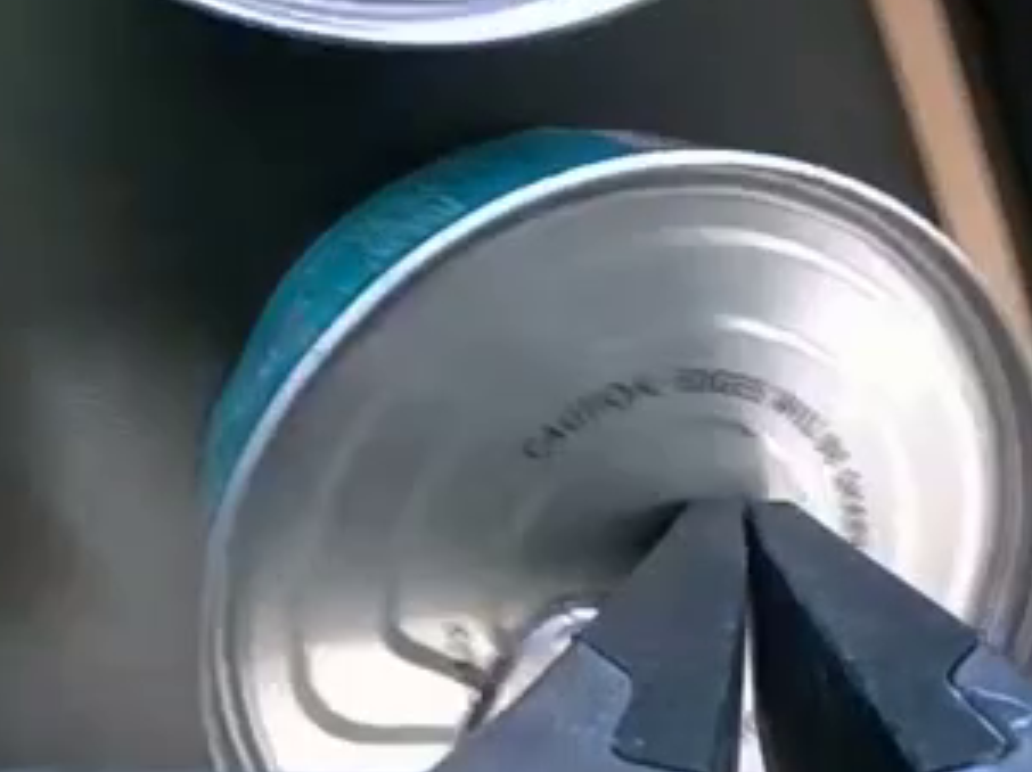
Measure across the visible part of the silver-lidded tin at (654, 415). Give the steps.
Physical span ~ 7.8 cm
Edges: (217, 507), (1010, 341)
Apparent span = sqrt((1010 - 217)**2 + (507 - 341)**2) = 810 px
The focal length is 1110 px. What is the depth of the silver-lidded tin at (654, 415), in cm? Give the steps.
Distance from the camera = focal length * physical span / apparent span = 1110 * 7.8 / 810 = 10.7 cm
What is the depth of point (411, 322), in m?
0.096
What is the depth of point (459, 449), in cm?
10.0
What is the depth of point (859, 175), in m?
0.133
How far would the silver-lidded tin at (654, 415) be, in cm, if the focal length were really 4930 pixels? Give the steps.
Distance from the camera = focal length * physical span / apparent span = 4930 * 7.8 / 810 = 47.5 cm
